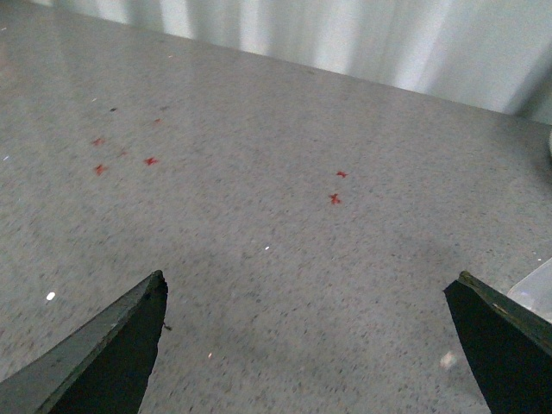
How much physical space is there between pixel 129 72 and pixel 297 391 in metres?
0.516

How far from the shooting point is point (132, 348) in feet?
0.260

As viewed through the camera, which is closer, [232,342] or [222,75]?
[232,342]

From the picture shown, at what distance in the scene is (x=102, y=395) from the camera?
0.069m

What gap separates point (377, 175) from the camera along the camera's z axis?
41.9 centimetres

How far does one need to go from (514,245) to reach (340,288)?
209 millimetres

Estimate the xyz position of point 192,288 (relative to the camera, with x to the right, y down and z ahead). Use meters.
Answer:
(-0.066, 0.061, 0.277)

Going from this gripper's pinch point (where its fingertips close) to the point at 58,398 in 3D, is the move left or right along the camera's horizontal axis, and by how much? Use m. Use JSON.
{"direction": "left", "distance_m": 0.045}

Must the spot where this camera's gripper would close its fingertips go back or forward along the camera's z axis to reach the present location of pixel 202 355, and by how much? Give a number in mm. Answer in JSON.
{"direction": "forward", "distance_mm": 138}

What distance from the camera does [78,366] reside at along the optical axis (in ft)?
0.205

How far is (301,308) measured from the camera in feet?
0.905

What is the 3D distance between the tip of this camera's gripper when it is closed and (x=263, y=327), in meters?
0.173

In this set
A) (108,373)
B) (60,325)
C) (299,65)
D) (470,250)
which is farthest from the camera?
(299,65)

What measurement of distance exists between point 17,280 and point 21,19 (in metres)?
0.616

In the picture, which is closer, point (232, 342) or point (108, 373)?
point (108, 373)

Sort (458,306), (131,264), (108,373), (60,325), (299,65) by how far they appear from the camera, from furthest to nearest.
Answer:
(299,65)
(131,264)
(60,325)
(458,306)
(108,373)

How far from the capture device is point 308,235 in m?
0.333

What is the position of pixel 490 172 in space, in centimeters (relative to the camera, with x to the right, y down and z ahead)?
(28.6, -5.4, 45.4)

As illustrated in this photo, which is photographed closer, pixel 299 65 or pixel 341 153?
pixel 341 153

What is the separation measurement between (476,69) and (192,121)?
469 mm

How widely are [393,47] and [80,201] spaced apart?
1.749 ft

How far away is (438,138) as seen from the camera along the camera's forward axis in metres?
0.504

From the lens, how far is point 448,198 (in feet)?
1.318

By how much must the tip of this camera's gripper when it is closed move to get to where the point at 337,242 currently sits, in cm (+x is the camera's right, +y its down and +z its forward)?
(5.1, 0.8, 23.0)

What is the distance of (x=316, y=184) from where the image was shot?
15.45 inches

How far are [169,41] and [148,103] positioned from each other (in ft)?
0.795

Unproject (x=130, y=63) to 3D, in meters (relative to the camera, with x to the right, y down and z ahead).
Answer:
(-0.236, -0.243, 0.558)
